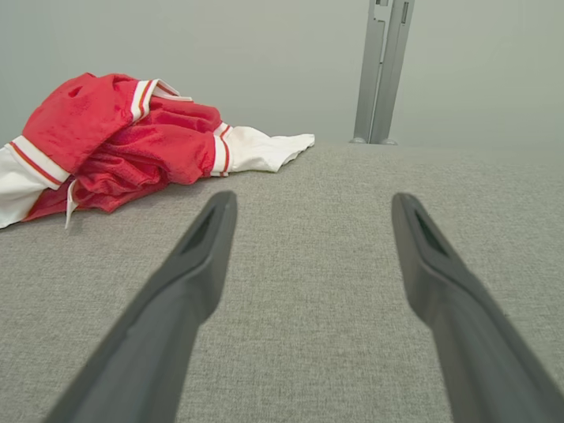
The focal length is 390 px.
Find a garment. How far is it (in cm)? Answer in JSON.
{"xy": [118, 138], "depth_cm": 31.2}
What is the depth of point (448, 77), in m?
0.726
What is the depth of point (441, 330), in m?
0.074
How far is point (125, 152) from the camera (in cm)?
31.1
